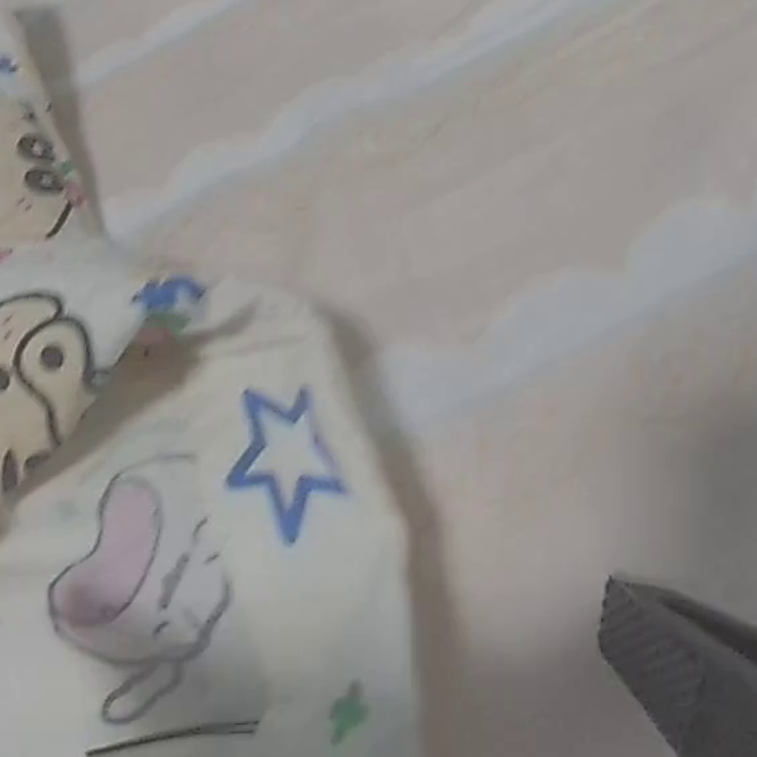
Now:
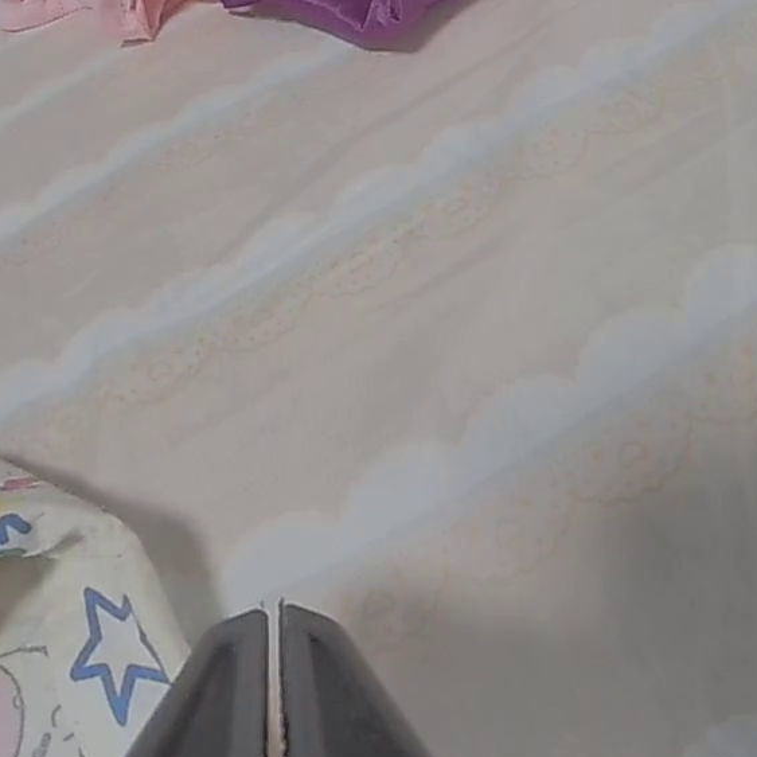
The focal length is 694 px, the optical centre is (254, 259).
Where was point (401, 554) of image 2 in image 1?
[696, 316]
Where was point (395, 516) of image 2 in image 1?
[685, 276]
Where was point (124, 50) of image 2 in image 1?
out of view
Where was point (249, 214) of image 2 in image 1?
out of view
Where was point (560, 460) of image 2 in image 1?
out of view
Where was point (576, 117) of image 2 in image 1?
out of view
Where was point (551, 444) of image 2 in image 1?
out of view
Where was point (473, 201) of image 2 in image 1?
out of view
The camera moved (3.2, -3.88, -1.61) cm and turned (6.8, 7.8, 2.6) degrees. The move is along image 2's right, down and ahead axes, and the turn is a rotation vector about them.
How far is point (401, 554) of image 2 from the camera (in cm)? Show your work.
Match in image 1: (696, 316)
Lens distortion: too large to triangulate
Depth ≈ 13.0 cm
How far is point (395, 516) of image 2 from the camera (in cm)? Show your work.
Match in image 1: (685, 276)
Lens distortion: too large to triangulate
Depth ≈ 13.5 cm
